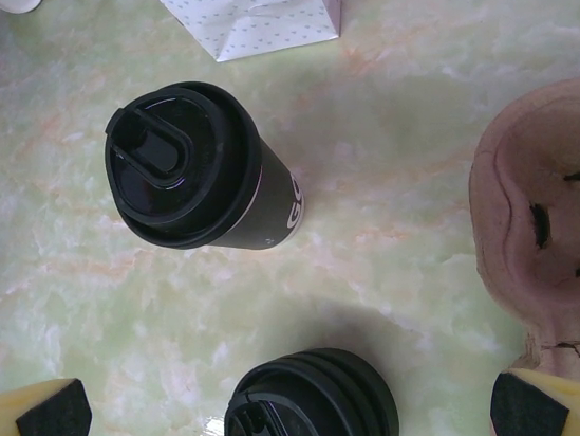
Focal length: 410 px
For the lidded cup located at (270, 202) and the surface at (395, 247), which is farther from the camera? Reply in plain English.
I'd go with the surface at (395, 247).

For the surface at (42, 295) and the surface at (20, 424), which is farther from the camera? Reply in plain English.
I'd go with the surface at (42, 295).

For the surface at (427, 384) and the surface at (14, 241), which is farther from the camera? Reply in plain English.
I'd go with the surface at (14, 241).

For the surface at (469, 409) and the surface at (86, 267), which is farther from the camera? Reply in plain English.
I'd go with the surface at (86, 267).

